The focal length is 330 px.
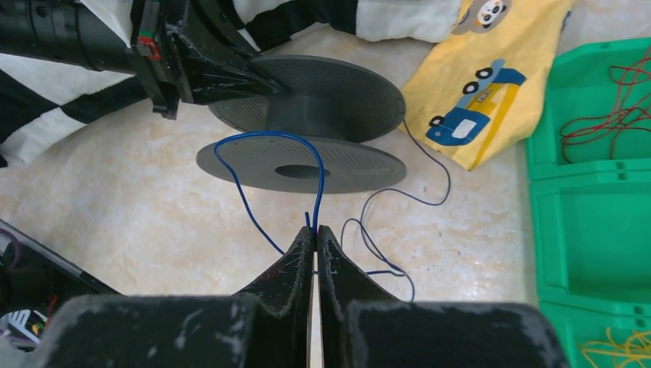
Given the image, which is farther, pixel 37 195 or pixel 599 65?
pixel 37 195

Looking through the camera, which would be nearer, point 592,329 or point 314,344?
point 592,329

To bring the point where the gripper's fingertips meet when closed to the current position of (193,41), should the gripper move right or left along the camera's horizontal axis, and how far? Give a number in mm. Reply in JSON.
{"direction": "left", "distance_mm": 76}

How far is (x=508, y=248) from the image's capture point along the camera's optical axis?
370mm

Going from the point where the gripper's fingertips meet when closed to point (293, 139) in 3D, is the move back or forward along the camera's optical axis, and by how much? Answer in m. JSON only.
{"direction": "forward", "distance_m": 0.090}

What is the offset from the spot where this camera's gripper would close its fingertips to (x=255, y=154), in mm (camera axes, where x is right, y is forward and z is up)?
(-53, 122, 46)

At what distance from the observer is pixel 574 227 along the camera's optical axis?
354 millimetres

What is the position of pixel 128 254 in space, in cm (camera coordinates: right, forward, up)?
(-29.5, 49.2, -10.3)

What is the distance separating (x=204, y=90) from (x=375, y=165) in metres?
0.150

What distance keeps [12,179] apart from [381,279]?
2.120 ft

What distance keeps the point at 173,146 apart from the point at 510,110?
448mm

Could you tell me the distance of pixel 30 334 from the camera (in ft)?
1.690

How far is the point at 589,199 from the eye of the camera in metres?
0.353

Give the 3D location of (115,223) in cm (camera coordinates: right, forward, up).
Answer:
(-32.3, 50.5, -5.7)

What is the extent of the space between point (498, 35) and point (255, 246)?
0.395 meters

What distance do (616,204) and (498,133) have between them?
0.493 feet

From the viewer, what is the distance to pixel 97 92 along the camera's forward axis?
1.451 ft

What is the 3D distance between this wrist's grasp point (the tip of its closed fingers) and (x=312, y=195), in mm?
285

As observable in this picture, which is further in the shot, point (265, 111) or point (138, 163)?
point (138, 163)

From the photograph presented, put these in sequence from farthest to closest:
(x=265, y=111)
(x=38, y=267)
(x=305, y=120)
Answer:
(x=38, y=267), (x=265, y=111), (x=305, y=120)

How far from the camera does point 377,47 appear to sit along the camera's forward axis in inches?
17.25

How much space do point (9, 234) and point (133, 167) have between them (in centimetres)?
23.2

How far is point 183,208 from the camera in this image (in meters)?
0.479

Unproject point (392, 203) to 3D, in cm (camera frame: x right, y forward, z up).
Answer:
(8.2, 40.8, -2.1)

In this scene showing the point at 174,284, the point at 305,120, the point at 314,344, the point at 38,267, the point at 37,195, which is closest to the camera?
the point at 305,120

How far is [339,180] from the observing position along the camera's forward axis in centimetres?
32.0

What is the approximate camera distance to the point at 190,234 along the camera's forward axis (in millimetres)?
471
